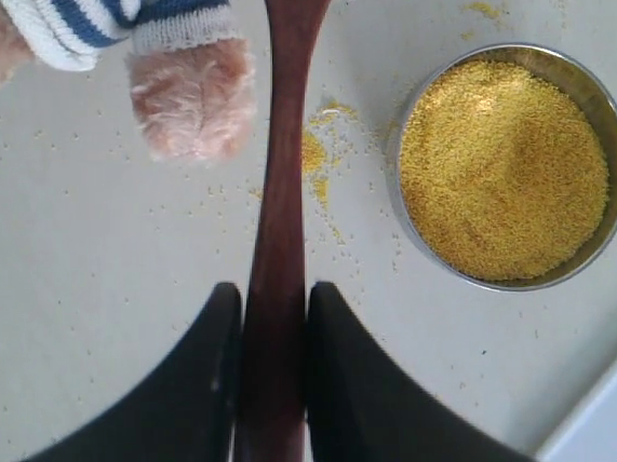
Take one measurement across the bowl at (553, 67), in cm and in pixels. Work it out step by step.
True size ≈ 14.0 cm
Edges: (505, 43), (505, 290)
Size in the image = 290 - 43 = 247 px
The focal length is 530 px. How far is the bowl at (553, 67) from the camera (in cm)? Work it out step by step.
Distance = focal length * true size / size in the image = 530 * 14.0 / 247 = 30.0 cm
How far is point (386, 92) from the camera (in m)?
0.36
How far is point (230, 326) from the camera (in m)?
0.09
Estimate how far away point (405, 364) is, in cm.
36.4
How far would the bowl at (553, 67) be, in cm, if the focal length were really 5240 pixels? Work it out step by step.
Distance = focal length * true size / size in the image = 5240 * 14.0 / 247 = 297.0 cm
